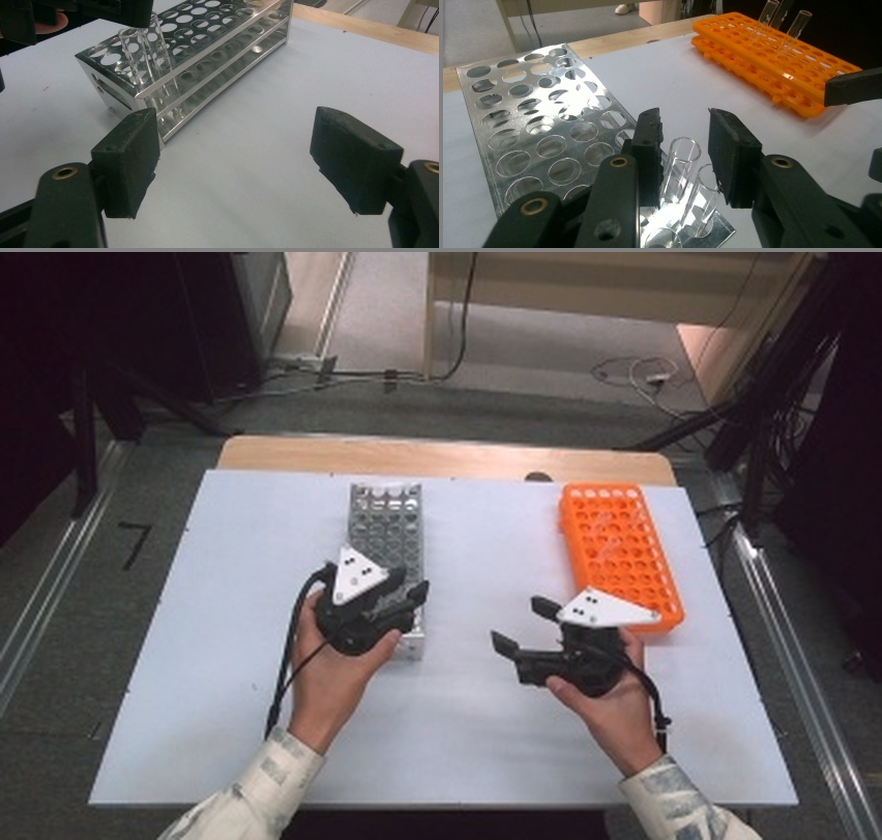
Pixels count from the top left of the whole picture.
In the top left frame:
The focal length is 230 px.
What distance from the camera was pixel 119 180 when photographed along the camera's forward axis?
7.0 cm

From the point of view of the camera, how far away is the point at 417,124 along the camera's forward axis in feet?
0.721

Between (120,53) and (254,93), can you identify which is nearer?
(120,53)

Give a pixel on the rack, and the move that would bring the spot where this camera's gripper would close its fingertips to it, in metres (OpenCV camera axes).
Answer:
(217, 31), offset (-0.010, -0.098, 0.110)

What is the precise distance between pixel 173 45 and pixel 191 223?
0.157 meters

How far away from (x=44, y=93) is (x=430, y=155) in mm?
436

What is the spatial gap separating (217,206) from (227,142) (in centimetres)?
6.6

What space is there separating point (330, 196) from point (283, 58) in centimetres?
19.7

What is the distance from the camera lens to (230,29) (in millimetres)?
224

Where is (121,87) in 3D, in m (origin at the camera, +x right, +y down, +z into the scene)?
(-0.078, -0.029, 0.179)

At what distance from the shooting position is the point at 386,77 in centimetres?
26.9

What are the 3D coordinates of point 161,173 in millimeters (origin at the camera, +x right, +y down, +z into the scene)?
(-53, 46, 207)

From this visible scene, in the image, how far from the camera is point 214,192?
0.191m

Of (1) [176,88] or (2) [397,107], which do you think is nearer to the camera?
(1) [176,88]

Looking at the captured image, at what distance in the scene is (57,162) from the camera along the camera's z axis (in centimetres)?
22.4

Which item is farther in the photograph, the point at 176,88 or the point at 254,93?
the point at 254,93

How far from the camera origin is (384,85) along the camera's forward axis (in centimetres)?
25.9

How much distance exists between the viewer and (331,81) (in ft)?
0.890
